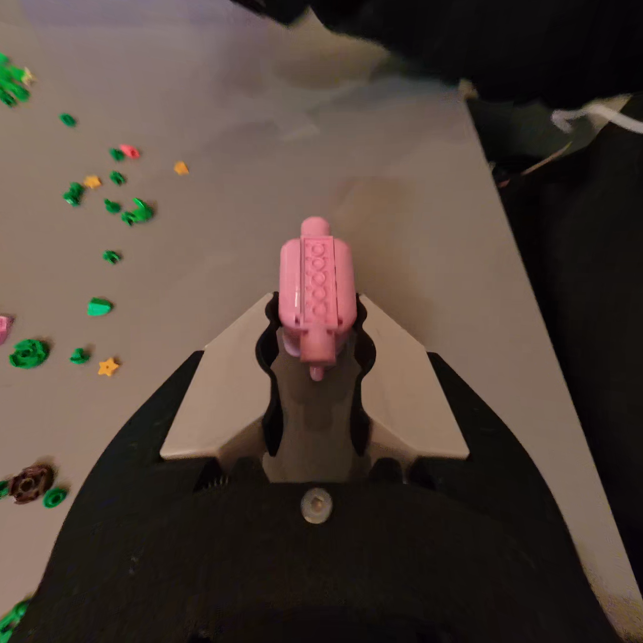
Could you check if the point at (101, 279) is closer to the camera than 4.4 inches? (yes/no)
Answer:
no
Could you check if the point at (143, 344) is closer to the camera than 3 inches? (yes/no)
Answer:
no
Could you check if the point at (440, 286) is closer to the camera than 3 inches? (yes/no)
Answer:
no
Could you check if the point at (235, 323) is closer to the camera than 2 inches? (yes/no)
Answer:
no
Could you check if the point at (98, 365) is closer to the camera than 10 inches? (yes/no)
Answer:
yes
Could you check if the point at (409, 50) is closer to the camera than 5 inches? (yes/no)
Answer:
no
